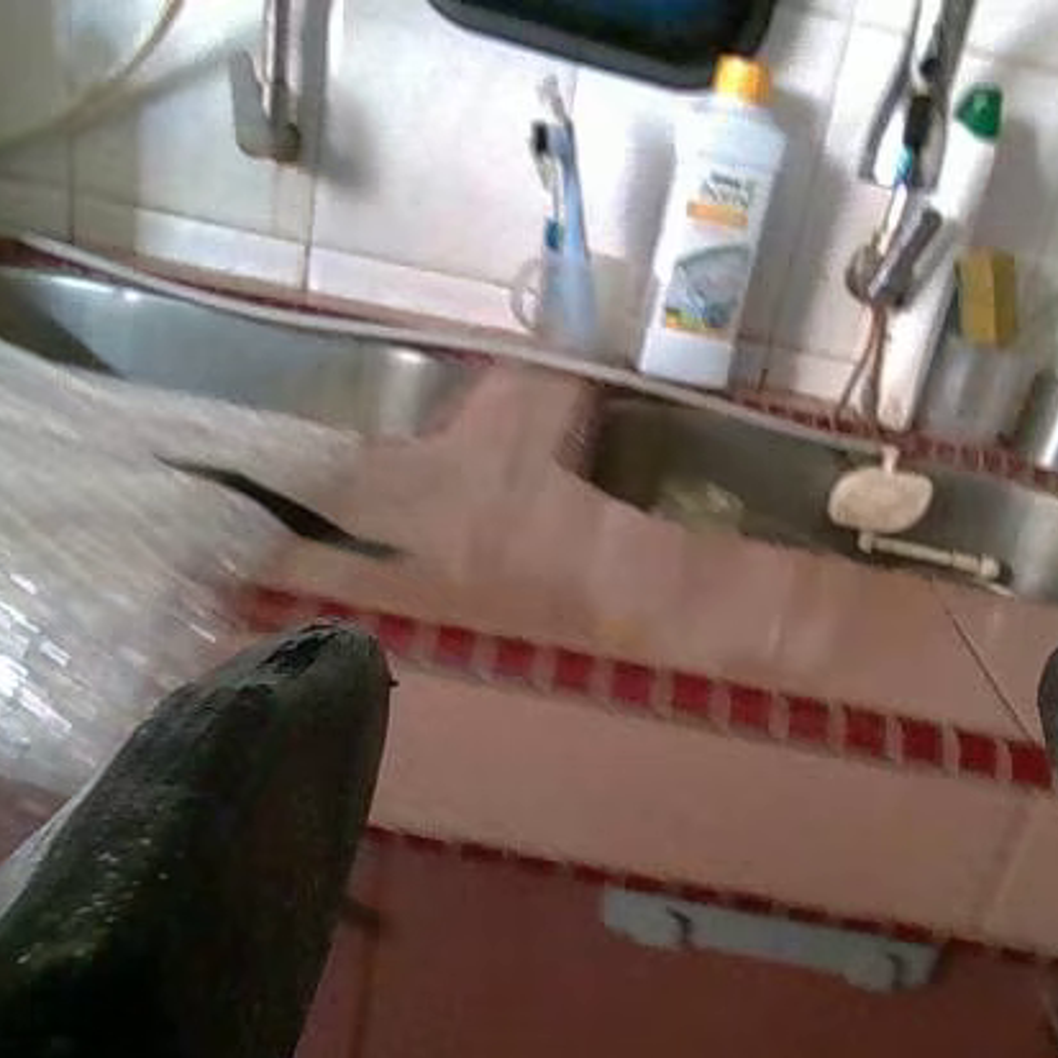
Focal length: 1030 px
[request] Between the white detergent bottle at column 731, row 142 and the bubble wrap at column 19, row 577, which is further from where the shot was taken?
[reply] the white detergent bottle
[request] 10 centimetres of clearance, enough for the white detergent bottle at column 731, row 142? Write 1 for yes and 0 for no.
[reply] 1
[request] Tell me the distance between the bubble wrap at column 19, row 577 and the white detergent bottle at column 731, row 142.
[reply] 58.1 centimetres
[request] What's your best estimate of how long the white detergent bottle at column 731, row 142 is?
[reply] 22.5 centimetres
